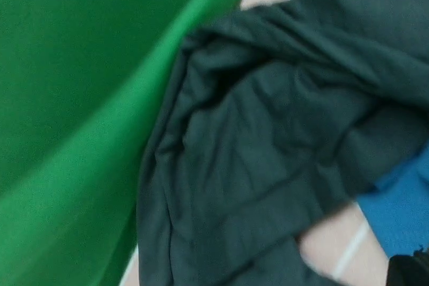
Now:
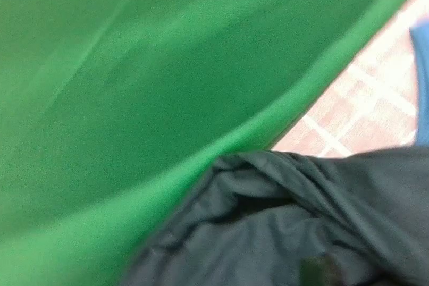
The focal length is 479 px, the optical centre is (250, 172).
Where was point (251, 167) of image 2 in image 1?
[218, 36]
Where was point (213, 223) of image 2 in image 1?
[202, 108]
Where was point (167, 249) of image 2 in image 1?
[169, 149]
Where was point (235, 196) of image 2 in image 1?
[213, 74]
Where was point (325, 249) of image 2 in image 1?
[315, 95]
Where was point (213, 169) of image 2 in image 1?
[184, 52]
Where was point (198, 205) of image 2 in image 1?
[182, 95]
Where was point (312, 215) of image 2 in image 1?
[291, 64]
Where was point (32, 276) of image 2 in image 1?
[51, 210]
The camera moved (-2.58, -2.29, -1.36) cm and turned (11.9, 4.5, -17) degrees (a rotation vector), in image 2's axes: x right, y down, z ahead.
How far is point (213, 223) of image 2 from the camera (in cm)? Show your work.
In image 1: (202, 108)
Lens distortion: small
With the camera's turn undone = (202, 108) rotated by (-11.9, -4.5, 17) degrees = (171, 190)
Parallax in x = 171 − 213 = -42 px
Pixels from centre = 171 − 250 = -79 px
Depth = (focal length × move right − pixels from centre × move ahead) / parallax = (479 × (-2.58) − (-79) × (-1.36)) / (-42) = (-1235.82 − 107.44) / (-42) = -1343.26 / (-42) = 32.0 cm
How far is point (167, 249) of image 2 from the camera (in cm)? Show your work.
In image 1: (169, 149)
Lens distortion: small
With the camera's turn undone = (169, 149) rotated by (-11.9, -4.5, 17) degrees = (125, 219)
Parallax in x = 125 − 167 = -42 px
Pixels from centre = 125 − 250 = -125 px
Depth = (focal length × move right − pixels from centre × move ahead) / parallax = (479 × (-2.58) − (-125) × (-1.36)) / (-42) = (-1235.82 − 170) / (-42) = -1405.82 / (-42) = 33.5 cm
